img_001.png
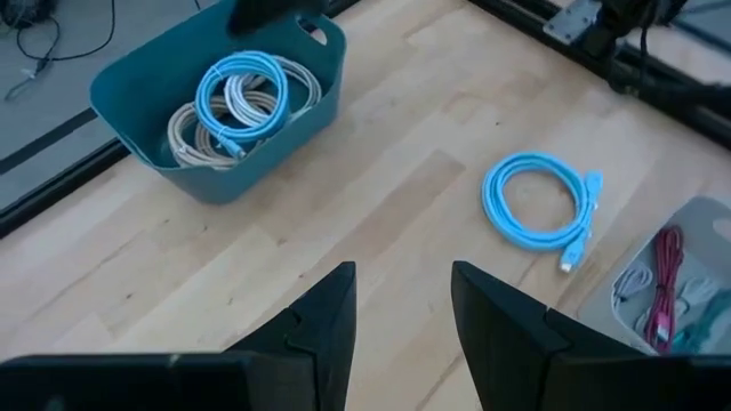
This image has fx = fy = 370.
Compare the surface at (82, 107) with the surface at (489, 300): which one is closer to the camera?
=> the surface at (489, 300)
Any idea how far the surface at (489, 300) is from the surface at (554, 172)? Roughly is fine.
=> 19 inches
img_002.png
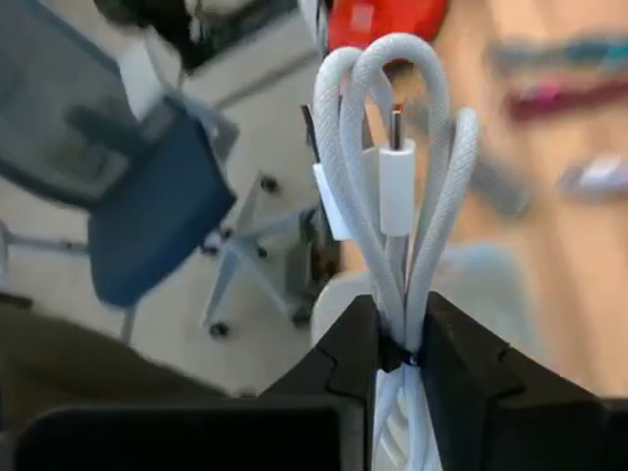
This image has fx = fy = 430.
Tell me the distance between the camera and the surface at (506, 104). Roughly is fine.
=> 14 inches
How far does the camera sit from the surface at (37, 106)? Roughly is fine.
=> 47 inches
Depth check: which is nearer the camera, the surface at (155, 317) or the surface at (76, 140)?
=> the surface at (76, 140)
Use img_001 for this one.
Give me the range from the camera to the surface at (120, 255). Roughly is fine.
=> 17 inches
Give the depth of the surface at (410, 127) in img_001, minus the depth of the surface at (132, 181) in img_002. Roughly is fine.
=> -32 inches
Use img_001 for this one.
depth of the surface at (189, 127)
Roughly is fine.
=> 19 inches
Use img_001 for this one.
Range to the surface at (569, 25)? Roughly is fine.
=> 23 inches
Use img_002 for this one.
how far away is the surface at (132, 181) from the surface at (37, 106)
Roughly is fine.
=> 12 inches
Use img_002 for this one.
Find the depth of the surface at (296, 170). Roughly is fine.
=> 69 inches
